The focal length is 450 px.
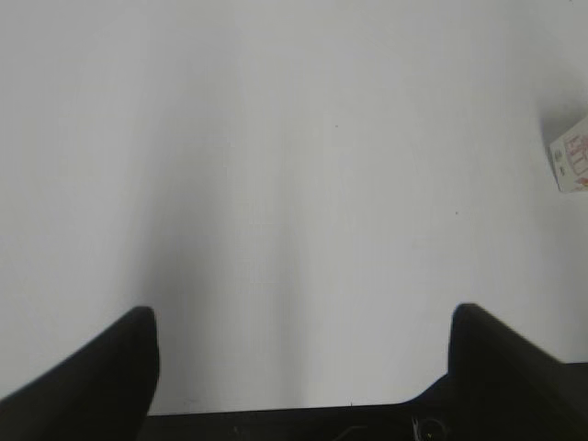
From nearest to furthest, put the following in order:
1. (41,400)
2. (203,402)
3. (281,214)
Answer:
(41,400) → (203,402) → (281,214)

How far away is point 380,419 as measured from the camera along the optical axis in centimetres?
34.3

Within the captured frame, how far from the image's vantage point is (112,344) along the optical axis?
3.61 inches

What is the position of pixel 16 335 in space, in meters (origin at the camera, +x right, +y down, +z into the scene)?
(-0.228, 0.107, 0.374)

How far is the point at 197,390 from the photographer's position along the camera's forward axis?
0.362 meters

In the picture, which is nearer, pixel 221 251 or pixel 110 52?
pixel 221 251

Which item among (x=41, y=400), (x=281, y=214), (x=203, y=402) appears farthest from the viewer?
(x=281, y=214)

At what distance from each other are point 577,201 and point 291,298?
28.7 cm

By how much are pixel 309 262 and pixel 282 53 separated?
0.756 feet

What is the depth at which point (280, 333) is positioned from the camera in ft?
1.248

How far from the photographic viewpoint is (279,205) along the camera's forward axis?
0.424 m

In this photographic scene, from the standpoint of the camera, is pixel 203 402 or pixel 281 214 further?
pixel 281 214

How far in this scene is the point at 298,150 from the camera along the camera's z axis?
1.461ft

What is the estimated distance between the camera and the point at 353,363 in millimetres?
373

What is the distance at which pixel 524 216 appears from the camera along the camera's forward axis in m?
0.427

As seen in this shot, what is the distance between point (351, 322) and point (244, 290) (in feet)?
0.313

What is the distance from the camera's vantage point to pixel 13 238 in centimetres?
40.4

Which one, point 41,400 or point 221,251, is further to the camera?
point 221,251

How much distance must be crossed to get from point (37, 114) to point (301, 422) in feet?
1.239

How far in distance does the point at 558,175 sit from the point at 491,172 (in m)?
0.064

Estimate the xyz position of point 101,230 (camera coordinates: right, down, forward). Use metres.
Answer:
(-0.173, 0.022, 0.409)

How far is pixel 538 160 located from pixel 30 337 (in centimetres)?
48.7

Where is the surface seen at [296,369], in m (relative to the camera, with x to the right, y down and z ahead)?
(0.002, 0.134, 0.370)
